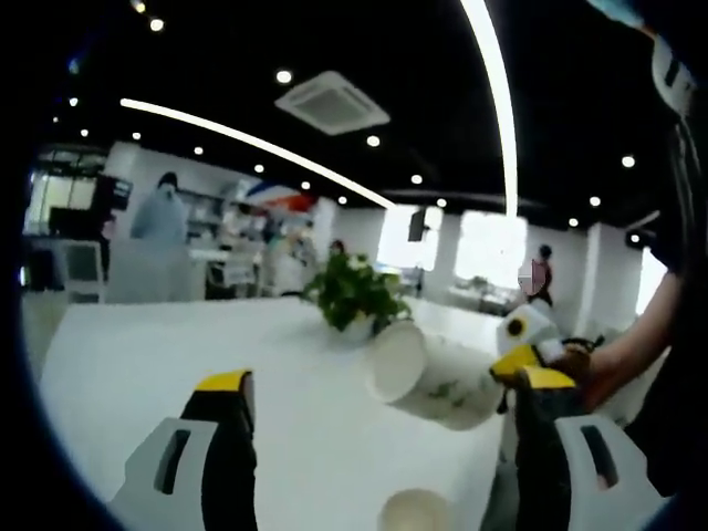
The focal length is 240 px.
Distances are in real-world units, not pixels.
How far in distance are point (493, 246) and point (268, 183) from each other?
544.6 centimetres

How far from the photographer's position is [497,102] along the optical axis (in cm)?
145.7

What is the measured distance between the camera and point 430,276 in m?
5.447

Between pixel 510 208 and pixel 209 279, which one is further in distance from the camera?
pixel 510 208

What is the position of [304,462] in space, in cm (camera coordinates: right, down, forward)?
(-11.5, 29.7, 26.5)

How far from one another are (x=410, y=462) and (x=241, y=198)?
5495mm

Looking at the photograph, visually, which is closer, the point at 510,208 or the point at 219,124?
the point at 219,124

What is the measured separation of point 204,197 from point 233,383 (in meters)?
5.229

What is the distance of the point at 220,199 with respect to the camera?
13.053 ft

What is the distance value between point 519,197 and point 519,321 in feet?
15.998

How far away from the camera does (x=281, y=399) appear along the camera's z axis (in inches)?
16.49

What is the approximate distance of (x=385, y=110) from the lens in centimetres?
189.4

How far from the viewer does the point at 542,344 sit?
176mm

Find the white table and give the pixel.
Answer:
(165, 342)

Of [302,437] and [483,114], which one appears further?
[483,114]

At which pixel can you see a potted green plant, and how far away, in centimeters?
[354,293], 73.4 centimeters

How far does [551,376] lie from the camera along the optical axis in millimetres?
77

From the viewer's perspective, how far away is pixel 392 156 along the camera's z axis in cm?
380.5

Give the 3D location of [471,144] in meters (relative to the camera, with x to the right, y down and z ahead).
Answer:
(1.364, -1.873, 2.886)
